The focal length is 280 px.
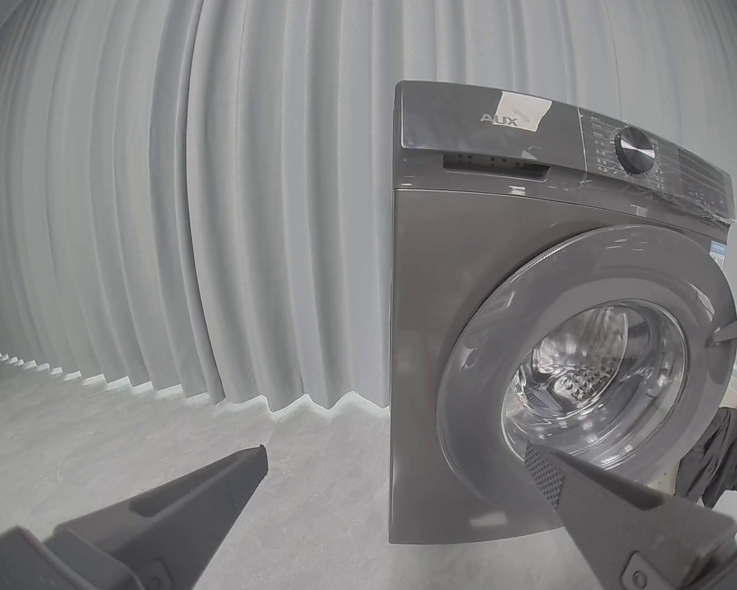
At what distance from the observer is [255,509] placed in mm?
574

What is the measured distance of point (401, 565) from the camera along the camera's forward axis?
0.436m

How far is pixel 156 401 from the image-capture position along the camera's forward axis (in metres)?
0.976

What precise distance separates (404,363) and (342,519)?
529 mm

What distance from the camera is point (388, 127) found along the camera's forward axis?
709mm

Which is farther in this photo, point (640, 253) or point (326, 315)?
point (326, 315)

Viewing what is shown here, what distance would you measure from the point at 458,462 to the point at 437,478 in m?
0.085

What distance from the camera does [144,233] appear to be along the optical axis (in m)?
0.832

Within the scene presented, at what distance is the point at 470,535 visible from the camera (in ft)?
1.480

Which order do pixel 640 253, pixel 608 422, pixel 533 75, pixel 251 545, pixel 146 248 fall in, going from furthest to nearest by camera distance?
1. pixel 146 248
2. pixel 533 75
3. pixel 251 545
4. pixel 608 422
5. pixel 640 253

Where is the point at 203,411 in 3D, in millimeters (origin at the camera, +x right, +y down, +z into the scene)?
(-657, 449, 946)

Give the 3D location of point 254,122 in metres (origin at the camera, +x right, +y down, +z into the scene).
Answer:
(-0.346, -0.519, 0.729)

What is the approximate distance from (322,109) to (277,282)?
21.79 inches

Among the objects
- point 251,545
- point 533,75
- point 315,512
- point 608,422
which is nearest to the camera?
point 608,422

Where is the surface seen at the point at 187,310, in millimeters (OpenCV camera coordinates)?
(-661, 49, 908)

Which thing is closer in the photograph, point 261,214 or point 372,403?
point 261,214

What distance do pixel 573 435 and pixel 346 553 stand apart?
54.6 cm

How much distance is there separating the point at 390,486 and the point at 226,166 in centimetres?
94.8

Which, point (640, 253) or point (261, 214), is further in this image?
point (261, 214)

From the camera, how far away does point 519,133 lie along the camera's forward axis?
0.247m

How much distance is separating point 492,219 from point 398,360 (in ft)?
0.666

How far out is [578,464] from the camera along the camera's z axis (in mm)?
61

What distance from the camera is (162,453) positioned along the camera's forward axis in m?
0.716
